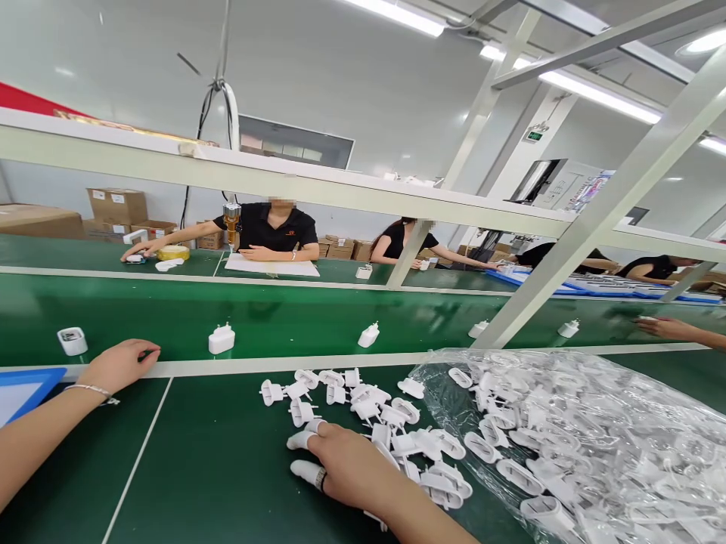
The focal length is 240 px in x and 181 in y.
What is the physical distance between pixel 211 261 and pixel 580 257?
1084 millimetres

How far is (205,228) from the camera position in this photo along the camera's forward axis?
3.459ft

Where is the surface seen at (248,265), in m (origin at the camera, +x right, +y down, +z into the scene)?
(-0.462, -0.036, 0.912)

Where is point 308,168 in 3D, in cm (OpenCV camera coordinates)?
(-6.7, -16.9, 29.0)

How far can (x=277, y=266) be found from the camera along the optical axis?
3.208ft

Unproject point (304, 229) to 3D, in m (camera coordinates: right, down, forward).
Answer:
(-0.307, -0.297, 1.243)

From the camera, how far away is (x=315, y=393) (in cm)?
40.7

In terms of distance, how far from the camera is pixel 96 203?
252.8cm

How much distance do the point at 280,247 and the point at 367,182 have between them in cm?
104.1

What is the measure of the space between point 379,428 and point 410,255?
72.6 centimetres

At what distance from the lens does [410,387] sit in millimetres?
472

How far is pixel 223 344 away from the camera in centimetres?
43.6

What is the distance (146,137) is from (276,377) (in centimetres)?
48.9

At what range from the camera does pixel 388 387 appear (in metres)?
0.496

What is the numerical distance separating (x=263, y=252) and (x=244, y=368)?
737 millimetres

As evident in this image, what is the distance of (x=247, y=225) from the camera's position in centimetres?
119.2

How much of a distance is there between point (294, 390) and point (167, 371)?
0.222 metres

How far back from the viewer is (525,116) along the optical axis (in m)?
4.111
